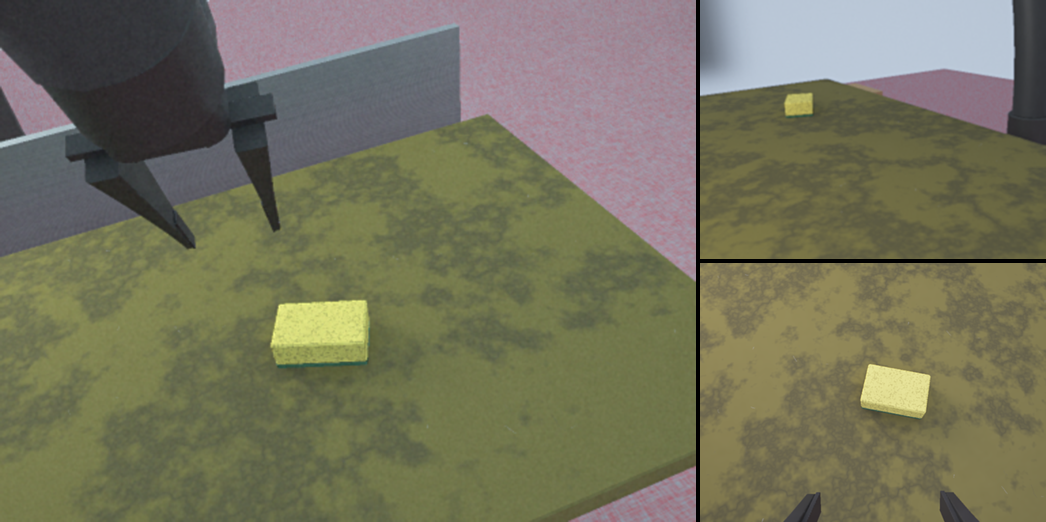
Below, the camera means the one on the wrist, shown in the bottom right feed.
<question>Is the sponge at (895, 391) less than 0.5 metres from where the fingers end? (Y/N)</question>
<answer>Y.</answer>
